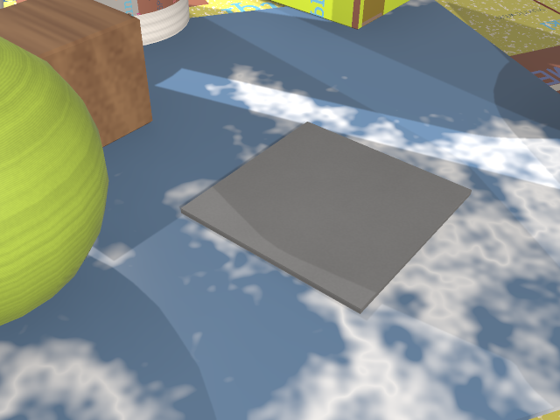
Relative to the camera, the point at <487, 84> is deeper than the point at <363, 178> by 2.3 inches.
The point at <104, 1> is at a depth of 11.5 inches.
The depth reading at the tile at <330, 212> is 8.3 inches.
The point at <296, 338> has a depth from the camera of 6.8 inches.
